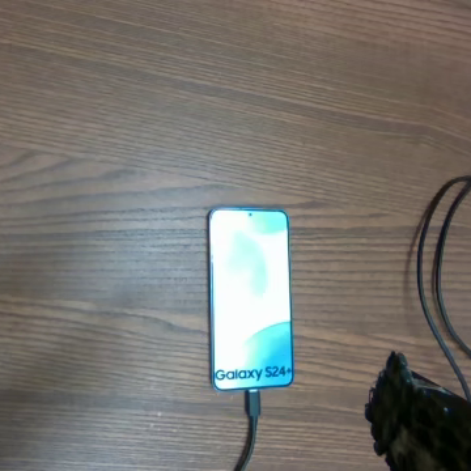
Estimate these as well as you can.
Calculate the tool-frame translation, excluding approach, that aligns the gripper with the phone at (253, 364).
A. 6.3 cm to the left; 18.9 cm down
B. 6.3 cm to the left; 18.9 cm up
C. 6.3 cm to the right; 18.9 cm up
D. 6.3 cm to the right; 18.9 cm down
D
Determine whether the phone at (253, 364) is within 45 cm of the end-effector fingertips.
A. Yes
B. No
A
